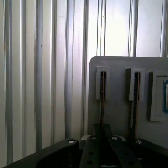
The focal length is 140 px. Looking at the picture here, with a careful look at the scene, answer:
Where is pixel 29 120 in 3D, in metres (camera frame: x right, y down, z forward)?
(-0.071, 0.048, 0.186)

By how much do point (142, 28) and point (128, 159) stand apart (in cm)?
15.1

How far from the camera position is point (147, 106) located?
16.3 cm

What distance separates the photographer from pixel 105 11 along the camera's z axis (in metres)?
0.171

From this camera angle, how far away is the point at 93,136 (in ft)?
0.400

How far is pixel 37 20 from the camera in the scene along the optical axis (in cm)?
17.9

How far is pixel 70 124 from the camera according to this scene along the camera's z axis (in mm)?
181

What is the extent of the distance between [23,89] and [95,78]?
3.73 inches

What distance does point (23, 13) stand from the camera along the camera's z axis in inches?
7.10

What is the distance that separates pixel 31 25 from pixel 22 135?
0.144 metres

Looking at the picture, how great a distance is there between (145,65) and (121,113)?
65mm

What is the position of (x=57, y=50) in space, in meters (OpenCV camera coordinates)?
(-0.033, -0.043, 0.178)

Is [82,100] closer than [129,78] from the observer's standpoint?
No

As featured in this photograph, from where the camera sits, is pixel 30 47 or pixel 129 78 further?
pixel 30 47

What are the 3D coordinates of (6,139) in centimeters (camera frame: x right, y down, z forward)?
(-10.4, 7.5, 19.0)

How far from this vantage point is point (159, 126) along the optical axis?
0.164 metres

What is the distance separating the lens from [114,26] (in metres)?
0.170

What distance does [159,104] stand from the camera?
15.4 cm

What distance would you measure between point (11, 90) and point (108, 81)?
0.126 metres

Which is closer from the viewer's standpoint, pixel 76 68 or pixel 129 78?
pixel 129 78

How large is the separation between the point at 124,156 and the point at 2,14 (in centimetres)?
21.2
